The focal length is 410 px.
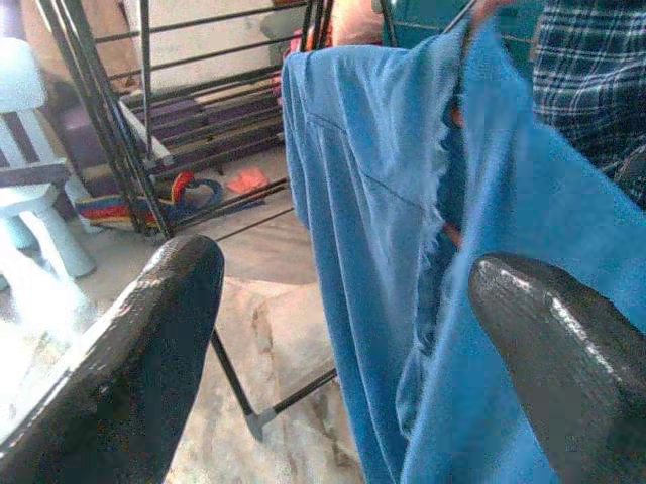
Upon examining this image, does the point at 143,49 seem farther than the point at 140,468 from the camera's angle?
Yes

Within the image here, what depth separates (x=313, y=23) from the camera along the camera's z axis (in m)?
1.07

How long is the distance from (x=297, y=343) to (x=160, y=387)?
0.94 m

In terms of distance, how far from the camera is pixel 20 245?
1.32 meters

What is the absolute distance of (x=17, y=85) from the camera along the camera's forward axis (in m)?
1.11

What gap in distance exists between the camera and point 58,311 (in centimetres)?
109.9

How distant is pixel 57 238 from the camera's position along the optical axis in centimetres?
113.2

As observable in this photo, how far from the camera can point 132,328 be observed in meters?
0.06

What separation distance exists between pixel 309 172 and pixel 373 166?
0.412 ft

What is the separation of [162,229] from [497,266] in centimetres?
66.4

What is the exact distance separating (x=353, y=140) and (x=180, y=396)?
0.22m

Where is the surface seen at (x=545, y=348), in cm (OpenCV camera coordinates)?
(3.9, 1.9, 7.4)

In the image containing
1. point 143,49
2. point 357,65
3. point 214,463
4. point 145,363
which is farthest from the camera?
point 214,463

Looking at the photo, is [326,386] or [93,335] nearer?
[93,335]

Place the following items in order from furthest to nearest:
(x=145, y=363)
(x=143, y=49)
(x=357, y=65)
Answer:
(x=143, y=49) → (x=357, y=65) → (x=145, y=363)

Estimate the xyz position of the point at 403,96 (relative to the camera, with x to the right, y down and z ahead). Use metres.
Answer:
(0.039, -0.074, 0.208)

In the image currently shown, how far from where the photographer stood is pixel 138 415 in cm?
6.2

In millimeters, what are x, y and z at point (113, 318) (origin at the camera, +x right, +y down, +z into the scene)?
(-34, 12, 66)

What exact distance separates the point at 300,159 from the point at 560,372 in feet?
1.11

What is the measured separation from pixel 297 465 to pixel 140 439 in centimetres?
81.5

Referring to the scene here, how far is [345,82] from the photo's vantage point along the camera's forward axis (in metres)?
0.27

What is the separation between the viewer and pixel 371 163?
26.4 cm

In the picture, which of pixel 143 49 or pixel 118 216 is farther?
pixel 118 216
